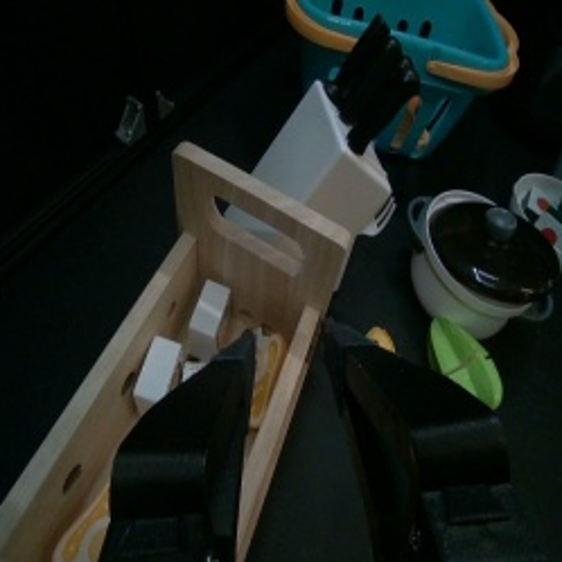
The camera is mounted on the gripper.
Operator: i need the depth for the point at <211, 260>
I need it in inches.
Robot: 10.4
Operator: Which has the larger depth value, the wooden crate at <109, 402> or the point at <323, 508>?
Robot: point at <323, 508>
Operator: Distance from the point at <323, 508> to the wooden crate at <109, 402>? I need it in inches.
Robot: 5.9
